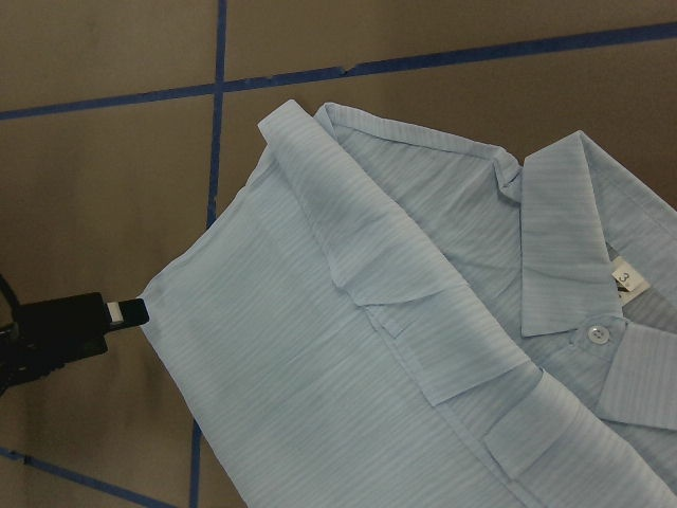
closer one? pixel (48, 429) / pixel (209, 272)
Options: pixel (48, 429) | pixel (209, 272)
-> pixel (209, 272)
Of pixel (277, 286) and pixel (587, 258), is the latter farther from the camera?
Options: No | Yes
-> No
